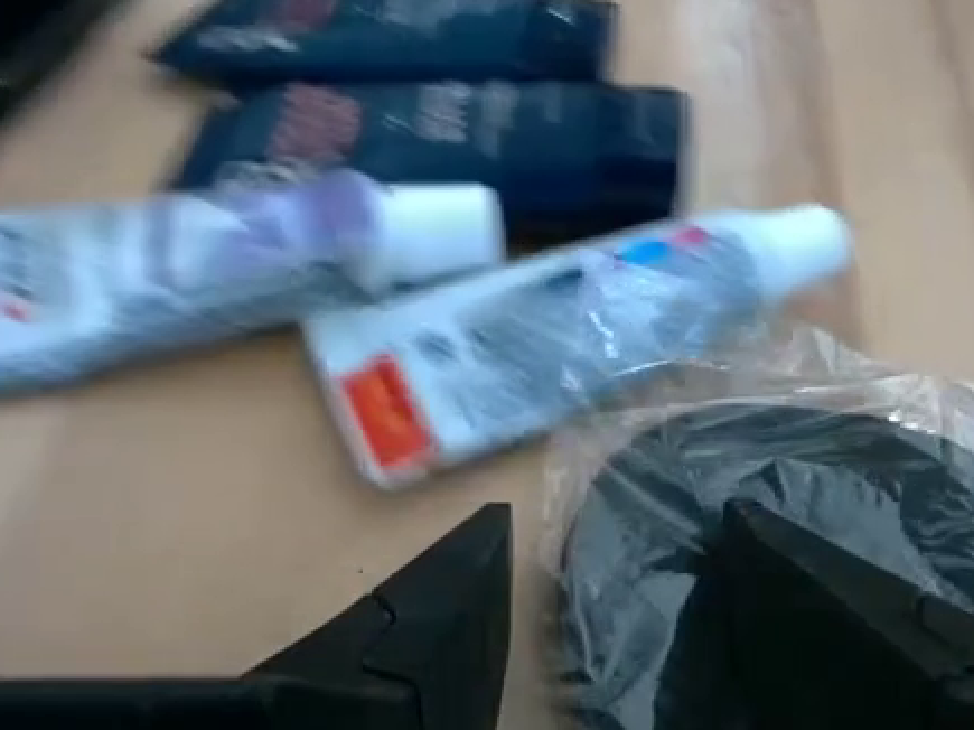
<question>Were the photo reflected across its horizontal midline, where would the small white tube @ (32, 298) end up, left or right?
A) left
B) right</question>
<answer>A</answer>
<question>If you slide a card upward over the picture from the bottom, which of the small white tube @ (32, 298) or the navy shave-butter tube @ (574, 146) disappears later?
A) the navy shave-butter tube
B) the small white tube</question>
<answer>A</answer>
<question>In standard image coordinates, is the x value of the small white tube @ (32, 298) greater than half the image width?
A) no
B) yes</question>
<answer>A</answer>
